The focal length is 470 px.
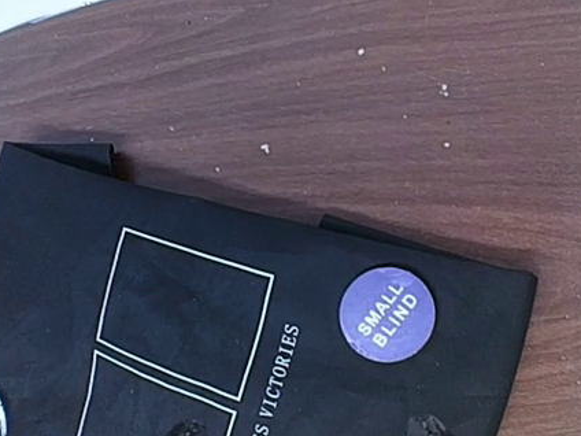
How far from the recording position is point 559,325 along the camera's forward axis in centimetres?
20.6

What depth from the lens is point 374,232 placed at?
0.241m

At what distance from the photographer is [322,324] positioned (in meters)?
0.231

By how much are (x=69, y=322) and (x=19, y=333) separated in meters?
0.049

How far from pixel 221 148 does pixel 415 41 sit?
139 millimetres

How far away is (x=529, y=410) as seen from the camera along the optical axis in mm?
199

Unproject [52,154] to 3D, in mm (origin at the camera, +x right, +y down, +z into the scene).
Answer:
(-169, -43, 298)

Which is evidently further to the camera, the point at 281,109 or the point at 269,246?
the point at 281,109

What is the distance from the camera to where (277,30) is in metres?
0.297

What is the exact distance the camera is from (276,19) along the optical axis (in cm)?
30.0

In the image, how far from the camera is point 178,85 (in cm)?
30.5

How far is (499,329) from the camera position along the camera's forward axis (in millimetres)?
207

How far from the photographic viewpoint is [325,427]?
0.219 m

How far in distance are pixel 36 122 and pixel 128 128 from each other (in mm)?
101

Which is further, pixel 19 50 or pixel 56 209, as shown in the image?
pixel 19 50

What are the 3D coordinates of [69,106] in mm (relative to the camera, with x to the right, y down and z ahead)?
(-175, -86, 331)

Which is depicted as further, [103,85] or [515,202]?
[103,85]

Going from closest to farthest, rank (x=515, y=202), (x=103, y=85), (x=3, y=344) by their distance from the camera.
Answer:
(x=515, y=202) < (x=3, y=344) < (x=103, y=85)

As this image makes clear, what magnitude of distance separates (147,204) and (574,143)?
249 millimetres

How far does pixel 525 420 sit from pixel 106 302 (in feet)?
0.790

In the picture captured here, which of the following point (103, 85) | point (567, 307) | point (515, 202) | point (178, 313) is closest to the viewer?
point (567, 307)

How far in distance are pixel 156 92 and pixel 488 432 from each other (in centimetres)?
29.3

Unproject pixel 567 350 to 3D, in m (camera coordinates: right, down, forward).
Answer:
(0.140, 0.069, 0.202)
